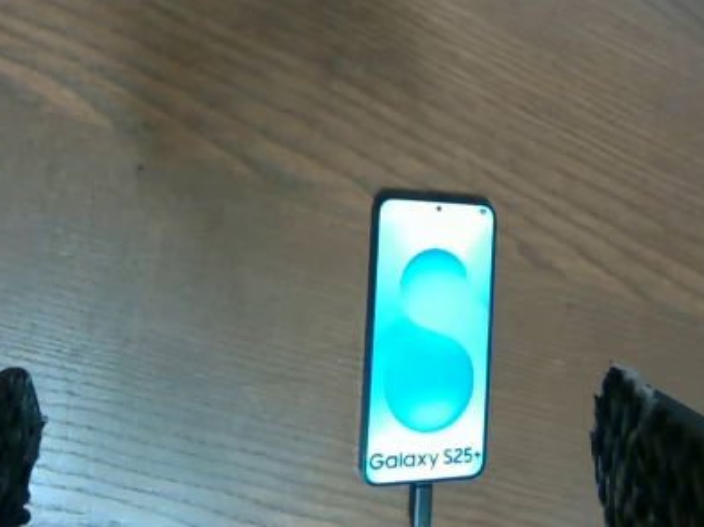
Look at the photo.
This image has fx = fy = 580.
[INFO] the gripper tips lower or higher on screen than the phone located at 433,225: lower
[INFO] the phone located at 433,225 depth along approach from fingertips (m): 0.22
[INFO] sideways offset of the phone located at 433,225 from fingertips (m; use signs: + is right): 0.06
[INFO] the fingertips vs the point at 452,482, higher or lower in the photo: higher
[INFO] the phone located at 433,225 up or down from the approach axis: down
